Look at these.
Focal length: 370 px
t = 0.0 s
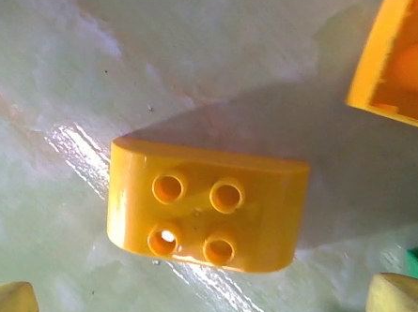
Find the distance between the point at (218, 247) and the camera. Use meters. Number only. 0.104
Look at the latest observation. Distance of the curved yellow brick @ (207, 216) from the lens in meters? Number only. 0.103
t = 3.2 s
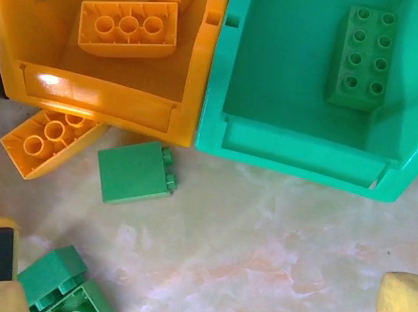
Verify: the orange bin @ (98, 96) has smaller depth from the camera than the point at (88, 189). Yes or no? Yes
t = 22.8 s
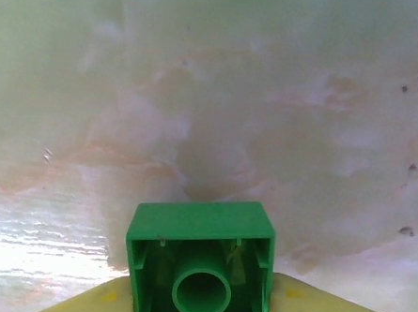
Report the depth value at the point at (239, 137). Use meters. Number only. 0.101
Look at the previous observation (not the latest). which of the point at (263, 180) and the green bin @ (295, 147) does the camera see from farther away point at (263, 180)
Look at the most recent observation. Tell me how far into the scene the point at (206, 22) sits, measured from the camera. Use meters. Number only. 0.093
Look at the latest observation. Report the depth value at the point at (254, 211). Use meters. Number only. 0.088
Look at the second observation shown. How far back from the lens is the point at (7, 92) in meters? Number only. 0.217
